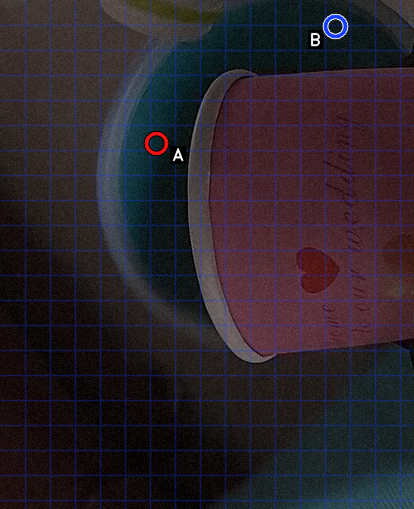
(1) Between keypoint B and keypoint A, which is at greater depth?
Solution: keypoint A
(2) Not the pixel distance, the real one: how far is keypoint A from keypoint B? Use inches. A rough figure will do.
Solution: ~6 inches
